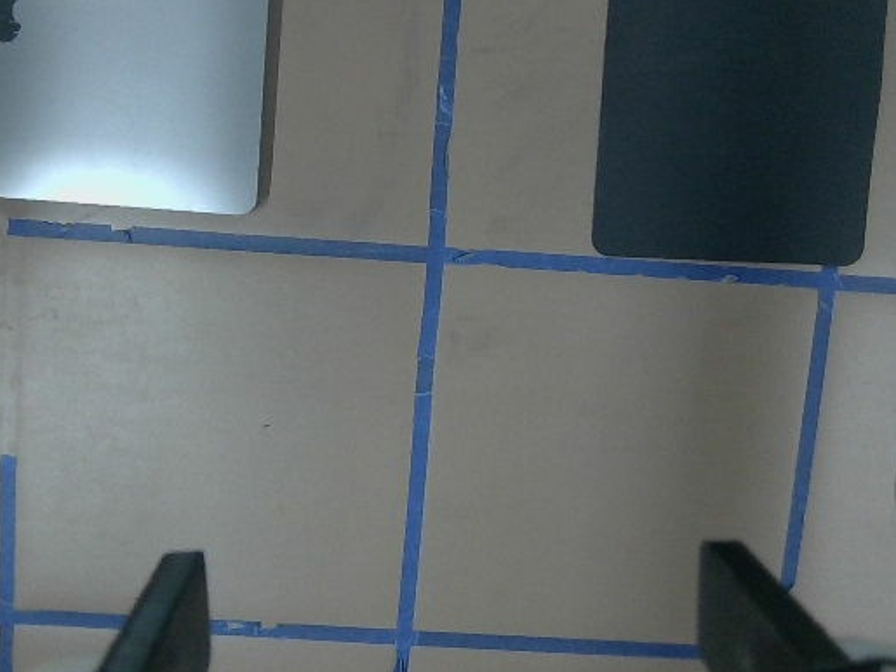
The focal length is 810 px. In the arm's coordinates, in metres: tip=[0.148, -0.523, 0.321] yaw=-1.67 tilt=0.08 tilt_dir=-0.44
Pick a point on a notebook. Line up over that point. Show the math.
Notebook: at (87, 30)
Where the gripper would land: (396, 350)
Error right in the picture ≈ -0.169 m
Error up in the picture ≈ 0.187 m
Picture right, in the arm's axes = (cos(yaw), sin(yaw)) = (cos(-1.67), sin(-1.67)) = (-0.099, -0.995)
Picture up, in the arm's axes = (-sin(yaw), cos(yaw)) = (0.995, -0.099)
Move = error right * picture right + error up * picture up = -0.169 * (-0.099, -0.995) + 0.187 * (0.995, -0.099) = (0.203, 0.150) m
Goal = tip + move = (0.148, -0.523) + (0.203, 0.150) = (0.351, -0.373) m
Distance to move = sqrt(0.203^2 + 0.150^2) = 0.252 m
Lined up before the move (within 0.02 m)? 0.252 >= 0.02, so no
